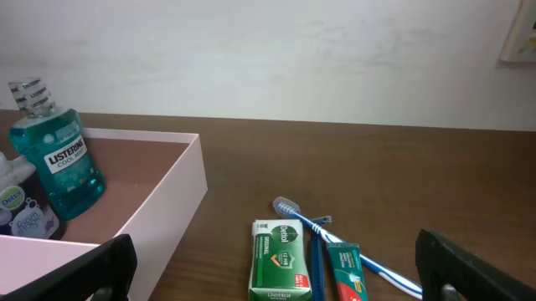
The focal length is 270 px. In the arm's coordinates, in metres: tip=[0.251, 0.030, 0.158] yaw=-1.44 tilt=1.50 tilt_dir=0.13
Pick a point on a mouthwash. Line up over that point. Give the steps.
Mouthwash: pixel (54, 155)
Where the gripper would land: below the picture
Offset right in the picture ~ -0.250 m
Offset up in the picture ~ 0.206 m
Picture right, in the arm's axes = (cos(yaw), sin(yaw)) = (cos(-1.44), sin(-1.44)) = (0.130, -0.991)
Picture up, in the arm's axes = (-sin(yaw), cos(yaw)) = (0.991, 0.130)
Move = offset right * picture right + offset up * picture up = -0.250 * (0.130, -0.991) + 0.206 * (0.991, 0.130) = (0.172, 0.275) m
Goal = tip + move = (0.251, 0.030) + (0.172, 0.275) = (0.423, 0.305) m
Distance to move = sqrt(0.172**2 + 0.275**2) = 0.324 m
Lined up before moving (within 0.02 m)? 0.324 >= 0.02, so no
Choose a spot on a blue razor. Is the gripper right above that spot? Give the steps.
Blue razor: pixel (316, 250)
Where the gripper would land: below the picture
Offset right in the picture ~ 0.051 m
Offset up in the picture ~ 0.135 m
Picture right, in the arm's axes = (cos(yaw), sin(yaw)) = (cos(-1.44), sin(-1.44)) = (0.130, -0.991)
Picture up, in the arm's axes = (-sin(yaw), cos(yaw)) = (0.991, 0.130)
Move = offset right * picture right + offset up * picture up = 0.051 * (0.130, -0.991) + 0.135 * (0.991, 0.130) = (0.140, -0.033) m
Goal = tip + move = (0.251, 0.030) + (0.140, -0.033) = (0.391, -0.003) m
Distance to move = sqrt(0.140**2 + (-0.033)**2) = 0.144 m
Lined up (within 0.02 m)? 0.144 >= 0.02, so no
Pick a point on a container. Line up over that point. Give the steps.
Container: pixel (181, 192)
Where the gripper would land: below the picture
Offset right in the picture ~ -0.101 m
Offset up in the picture ~ 0.185 m
Picture right, in the arm's axes = (cos(yaw), sin(yaw)) = (cos(-1.44), sin(-1.44)) = (0.130, -0.991)
Picture up, in the arm's axes = (-sin(yaw), cos(yaw)) = (0.991, 0.130)
Move = offset right * picture right + offset up * picture up = -0.101 * (0.130, -0.991) + 0.185 * (0.991, 0.130) = (0.170, 0.124) m
Goal = tip + move = (0.251, 0.030) + (0.170, 0.124) = (0.421, 0.154) m
Distance to move = sqrt(0.170**2 + 0.124**2) = 0.210 m
Lined up before moving (within 0.02 m)? 0.210 >= 0.02, so no
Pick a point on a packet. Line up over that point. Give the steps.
Packet: pixel (280, 259)
Where the gripper would land: below the picture
Offset right in the picture ~ 0.011 m
Offset up in the picture ~ 0.108 m
Picture right, in the arm's axes = (cos(yaw), sin(yaw)) = (cos(-1.44), sin(-1.44)) = (0.130, -0.991)
Picture up, in the arm's axes = (-sin(yaw), cos(yaw)) = (0.991, 0.130)
Move = offset right * picture right + offset up * picture up = 0.011 * (0.130, -0.991) + 0.108 * (0.991, 0.130) = (0.108, 0.003) m
Goal = tip + move = (0.251, 0.030) + (0.108, 0.003) = (0.359, 0.033) m
Distance to move = sqrt(0.108**2 + 0.003**2) = 0.108 m
Lined up before moving (within 0.02 m)? 0.108 >= 0.02, so no
